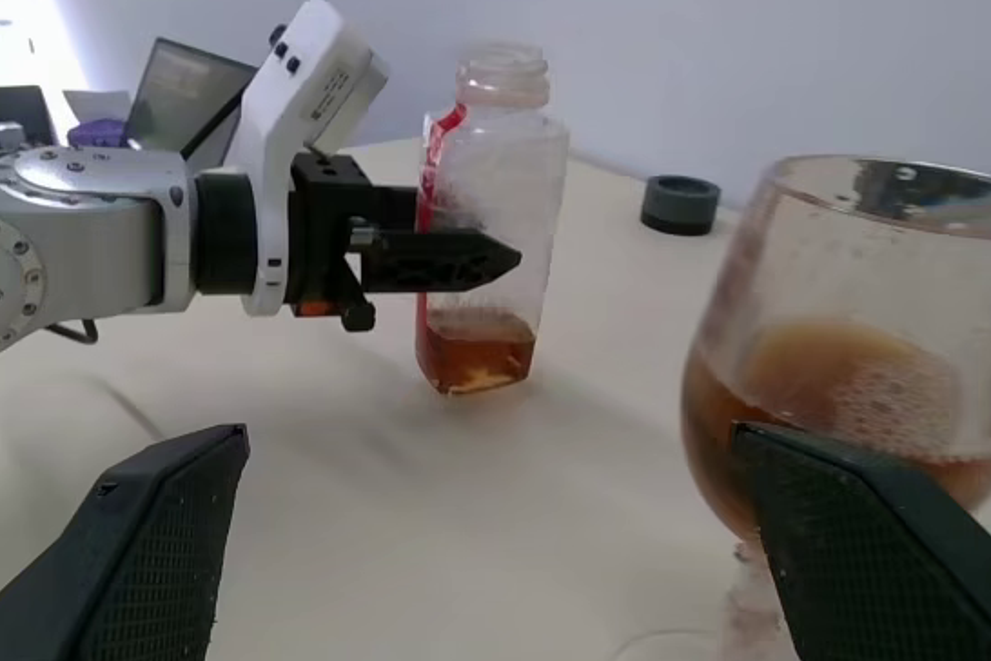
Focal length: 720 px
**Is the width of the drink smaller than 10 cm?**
yes

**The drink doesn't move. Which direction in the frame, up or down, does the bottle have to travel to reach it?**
down

